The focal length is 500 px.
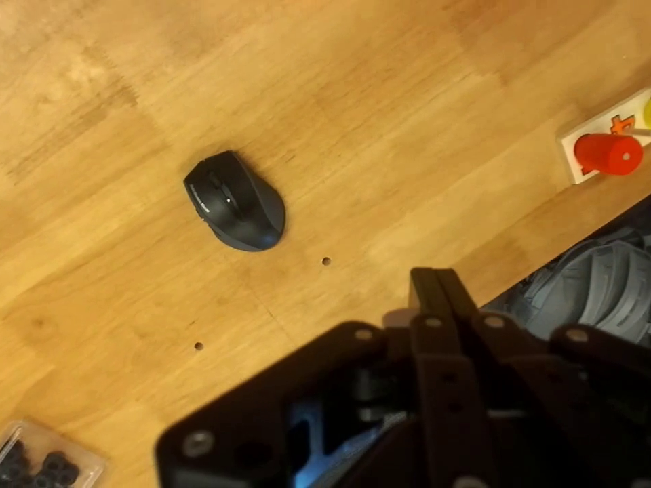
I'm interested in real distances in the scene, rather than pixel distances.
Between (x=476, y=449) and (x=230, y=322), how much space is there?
0.464 meters

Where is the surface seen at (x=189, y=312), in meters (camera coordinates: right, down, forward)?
(-0.138, 0.069, 0.509)

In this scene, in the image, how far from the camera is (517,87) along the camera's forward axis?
19.37 inches

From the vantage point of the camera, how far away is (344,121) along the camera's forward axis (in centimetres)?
47.6

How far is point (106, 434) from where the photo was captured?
1.759ft

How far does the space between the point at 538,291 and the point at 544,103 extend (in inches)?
34.19

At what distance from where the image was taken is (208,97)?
45.0cm

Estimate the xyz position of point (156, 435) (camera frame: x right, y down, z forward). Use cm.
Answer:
(-18.4, 20.9, 54.7)

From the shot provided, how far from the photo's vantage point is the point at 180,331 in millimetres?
515

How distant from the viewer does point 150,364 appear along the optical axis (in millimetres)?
520

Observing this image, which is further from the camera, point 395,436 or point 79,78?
point 79,78

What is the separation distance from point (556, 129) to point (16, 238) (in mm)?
535

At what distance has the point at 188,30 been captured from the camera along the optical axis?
43.2 centimetres

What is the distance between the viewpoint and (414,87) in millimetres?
476

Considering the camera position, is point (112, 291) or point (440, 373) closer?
point (440, 373)

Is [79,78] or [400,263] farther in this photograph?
[400,263]

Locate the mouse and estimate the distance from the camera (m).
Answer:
(238, 204), 0.455 m

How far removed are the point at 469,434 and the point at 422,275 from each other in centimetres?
8.5
